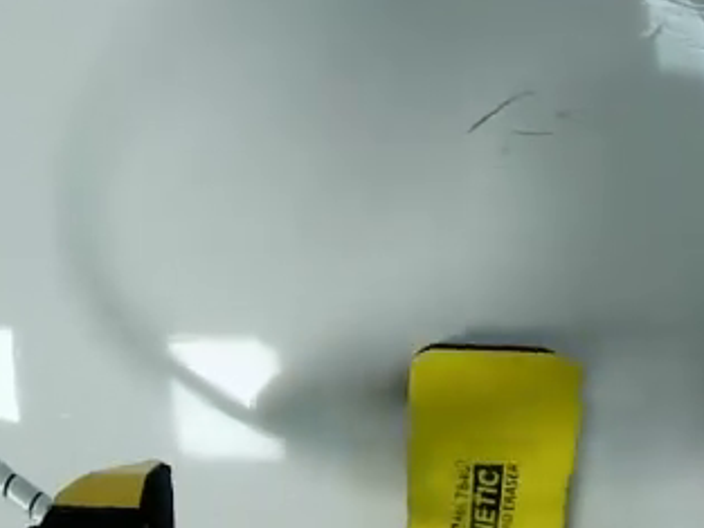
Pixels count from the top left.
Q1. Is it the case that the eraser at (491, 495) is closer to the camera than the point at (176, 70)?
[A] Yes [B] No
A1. [A]

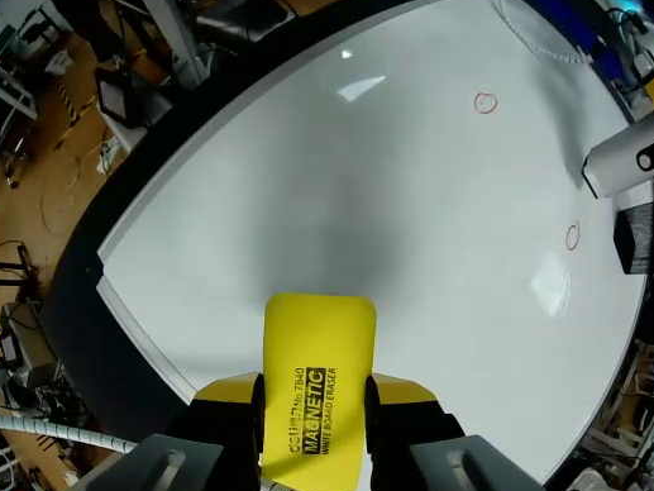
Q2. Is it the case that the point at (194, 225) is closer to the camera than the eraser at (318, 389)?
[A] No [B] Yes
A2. [A]

